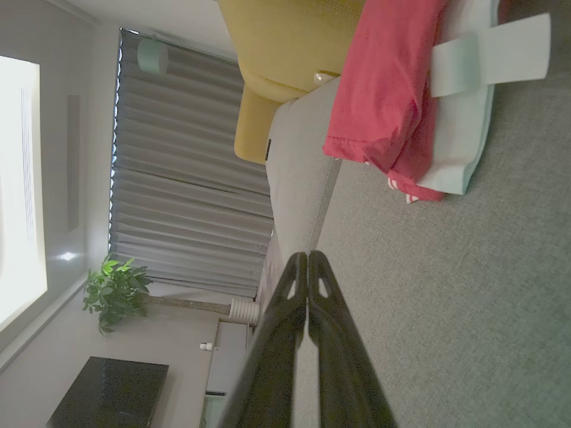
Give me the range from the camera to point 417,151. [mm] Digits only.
179

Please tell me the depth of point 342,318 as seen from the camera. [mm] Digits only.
72

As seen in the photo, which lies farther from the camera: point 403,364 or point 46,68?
point 46,68

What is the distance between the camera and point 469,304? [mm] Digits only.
143

